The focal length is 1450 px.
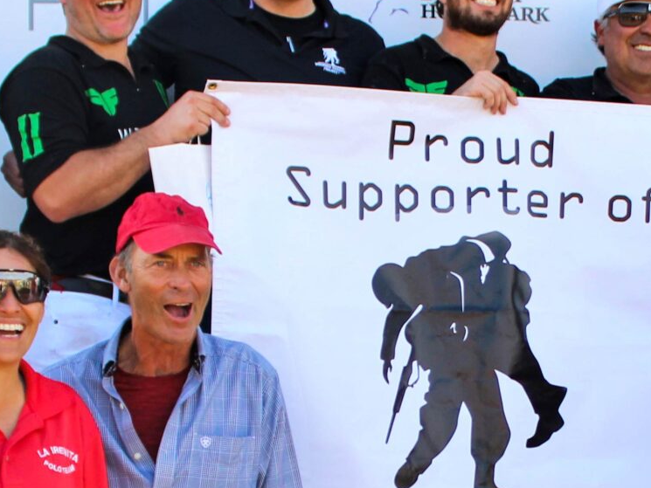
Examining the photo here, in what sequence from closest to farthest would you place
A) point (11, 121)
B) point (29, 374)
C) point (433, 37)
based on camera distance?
1. point (29, 374)
2. point (11, 121)
3. point (433, 37)

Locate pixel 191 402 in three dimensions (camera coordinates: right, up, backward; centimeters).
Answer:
(-31, -37, -347)

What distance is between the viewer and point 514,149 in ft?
14.0

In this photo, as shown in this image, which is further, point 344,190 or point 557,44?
point 557,44

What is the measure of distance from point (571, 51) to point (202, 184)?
1.76 meters

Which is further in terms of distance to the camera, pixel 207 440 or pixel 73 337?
pixel 73 337

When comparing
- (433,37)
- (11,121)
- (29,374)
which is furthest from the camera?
(433,37)

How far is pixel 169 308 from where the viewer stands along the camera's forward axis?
11.4 feet

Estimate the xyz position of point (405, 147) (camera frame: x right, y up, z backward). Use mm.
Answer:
(236, 279, -4224)

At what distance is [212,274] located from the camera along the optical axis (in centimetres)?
387

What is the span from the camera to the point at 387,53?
448cm

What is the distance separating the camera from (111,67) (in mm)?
4138

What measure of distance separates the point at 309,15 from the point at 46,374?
147 centimetres

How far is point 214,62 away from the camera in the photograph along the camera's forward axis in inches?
171

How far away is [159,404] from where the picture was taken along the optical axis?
3.54 meters

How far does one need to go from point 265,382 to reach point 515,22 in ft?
6.96

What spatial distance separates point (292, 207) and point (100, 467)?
1.18 meters

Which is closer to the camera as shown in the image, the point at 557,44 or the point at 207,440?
the point at 207,440

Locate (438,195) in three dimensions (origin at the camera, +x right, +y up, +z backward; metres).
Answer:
(0.33, 0.14, -4.24)

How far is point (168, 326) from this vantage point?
11.4 feet

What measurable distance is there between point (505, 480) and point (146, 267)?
1321mm

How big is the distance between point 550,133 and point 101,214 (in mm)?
1315

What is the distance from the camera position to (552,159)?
14.1ft
